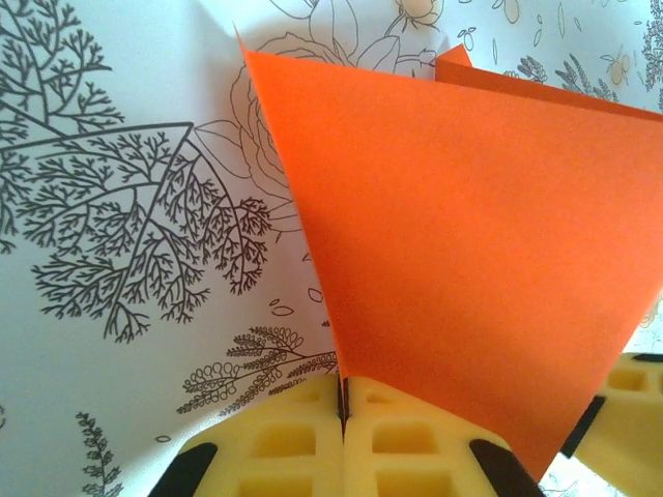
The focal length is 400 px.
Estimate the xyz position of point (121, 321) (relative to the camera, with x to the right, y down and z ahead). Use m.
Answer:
(-0.044, 0.015, 0.083)

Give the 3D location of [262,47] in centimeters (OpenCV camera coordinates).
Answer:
(-1.7, -4.7, 9.4)

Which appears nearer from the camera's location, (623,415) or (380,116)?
(380,116)

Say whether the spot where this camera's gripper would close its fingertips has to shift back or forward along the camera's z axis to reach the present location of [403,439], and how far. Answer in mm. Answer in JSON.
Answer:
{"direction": "back", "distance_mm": 22}

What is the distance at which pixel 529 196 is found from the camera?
0.09 meters

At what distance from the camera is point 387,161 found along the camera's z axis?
0.09 m

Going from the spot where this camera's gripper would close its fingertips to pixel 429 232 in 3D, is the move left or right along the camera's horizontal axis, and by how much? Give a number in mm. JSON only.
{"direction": "right", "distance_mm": 19}

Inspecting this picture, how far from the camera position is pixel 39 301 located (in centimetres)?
7.5

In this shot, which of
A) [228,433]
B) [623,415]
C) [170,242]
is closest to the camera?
[228,433]

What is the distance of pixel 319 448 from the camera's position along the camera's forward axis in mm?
62

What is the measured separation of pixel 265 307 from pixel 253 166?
0.04m

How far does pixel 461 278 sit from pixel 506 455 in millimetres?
41

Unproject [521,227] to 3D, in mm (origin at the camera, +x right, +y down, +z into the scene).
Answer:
(41, -5, 88)

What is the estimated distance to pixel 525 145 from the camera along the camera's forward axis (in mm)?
82

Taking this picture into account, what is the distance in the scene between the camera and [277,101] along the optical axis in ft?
0.30

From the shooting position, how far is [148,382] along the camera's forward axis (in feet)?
0.29

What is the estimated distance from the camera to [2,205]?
0.07 metres

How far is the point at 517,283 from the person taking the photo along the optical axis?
9.2 centimetres

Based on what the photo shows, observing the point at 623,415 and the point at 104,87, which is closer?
the point at 104,87

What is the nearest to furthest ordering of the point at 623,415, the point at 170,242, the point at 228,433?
the point at 228,433 < the point at 170,242 < the point at 623,415

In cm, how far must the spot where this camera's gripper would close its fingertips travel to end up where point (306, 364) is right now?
1.9

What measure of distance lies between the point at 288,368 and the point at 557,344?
0.223ft

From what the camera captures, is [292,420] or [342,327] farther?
[342,327]

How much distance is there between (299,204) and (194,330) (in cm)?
3.8

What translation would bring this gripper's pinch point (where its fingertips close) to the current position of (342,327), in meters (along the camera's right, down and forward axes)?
(0.000, -0.015, 0.007)

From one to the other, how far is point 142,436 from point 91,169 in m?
0.06
